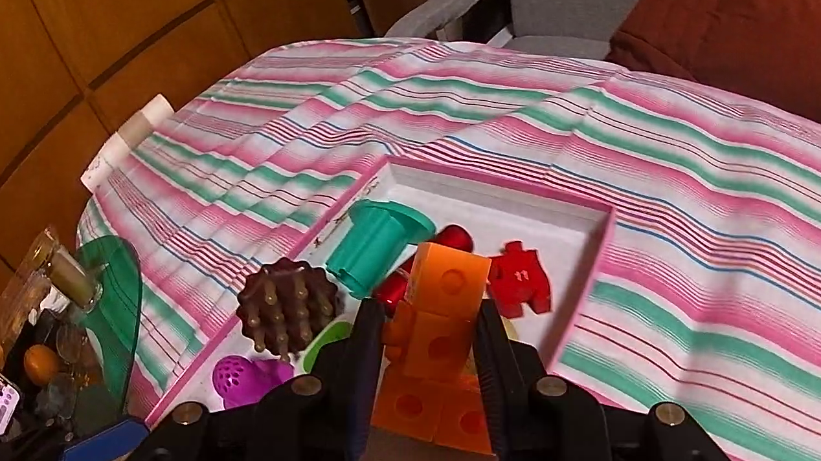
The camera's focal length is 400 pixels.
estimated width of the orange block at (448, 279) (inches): 0.9
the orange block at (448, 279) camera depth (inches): 4.4
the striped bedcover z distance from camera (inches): 7.7
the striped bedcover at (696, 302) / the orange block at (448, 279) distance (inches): 7.1
